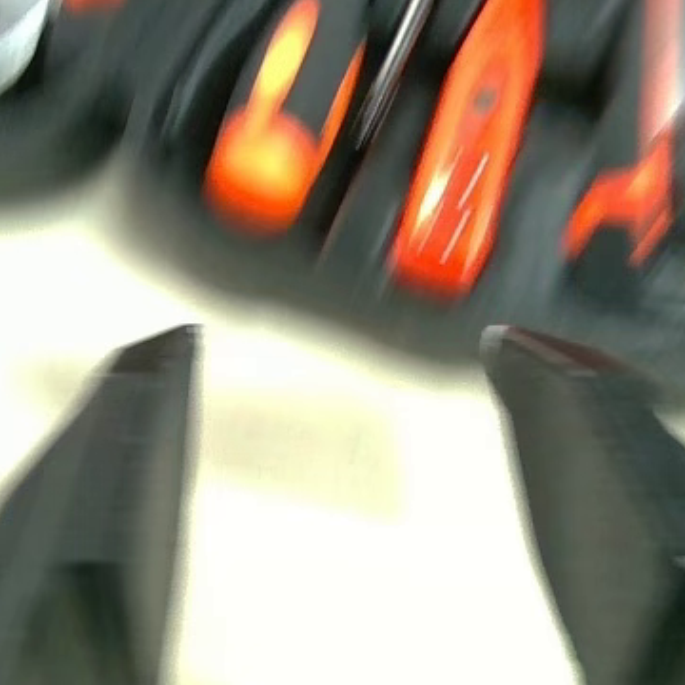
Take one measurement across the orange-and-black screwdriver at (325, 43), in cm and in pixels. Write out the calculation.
True span ~ 2.2 cm
Edge pixels: (277, 20), (361, 60)
Span in pixels = sqrt((361 - 277)**2 + (60 - 20)**2) = 93 px
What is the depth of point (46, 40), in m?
0.170
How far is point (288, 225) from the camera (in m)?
0.152
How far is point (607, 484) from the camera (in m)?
0.070
